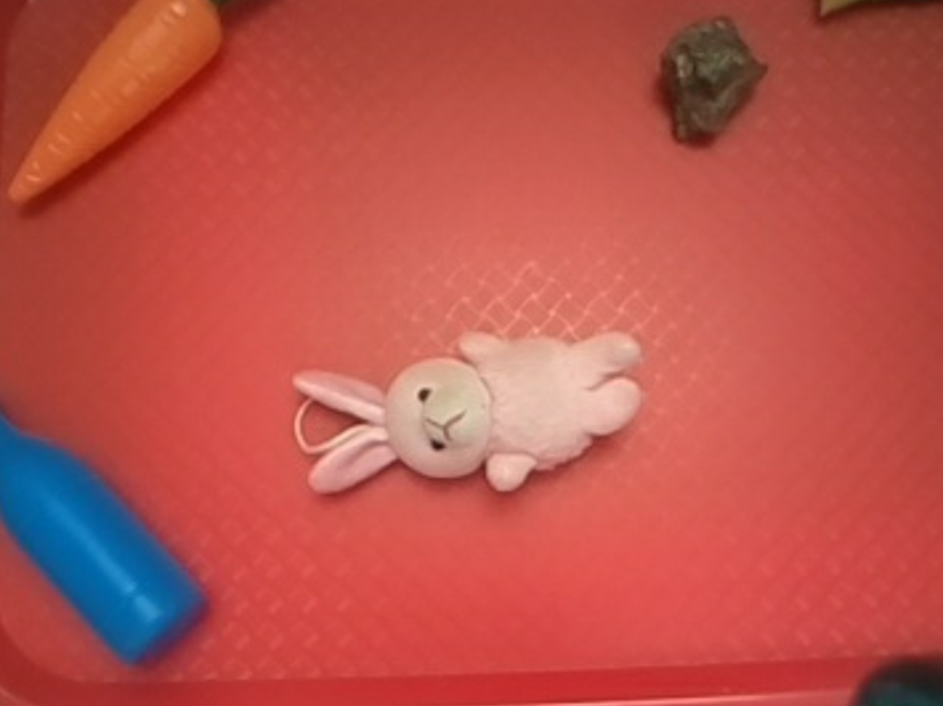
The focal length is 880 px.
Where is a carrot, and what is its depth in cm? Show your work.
Location: (134, 57)
Edge pixels: (110, 34), (172, 96)
Size in pixels = √((172 - 110)² + (96 - 34)²) = 88 px
True size ≈ 2.8 cm
Distance from the camera = focal length × true size / size in pixels = 880 × 2.8 / 88 = 28.0 cm
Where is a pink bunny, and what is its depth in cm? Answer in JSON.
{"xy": [471, 415], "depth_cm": 27.2}
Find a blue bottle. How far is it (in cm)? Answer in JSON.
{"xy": [70, 529], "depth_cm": 27.0}
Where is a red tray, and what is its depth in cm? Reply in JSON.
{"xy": [891, 364], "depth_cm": 30.7}
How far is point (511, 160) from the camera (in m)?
0.310
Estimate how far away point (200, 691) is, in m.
0.288
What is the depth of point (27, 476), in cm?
27.4
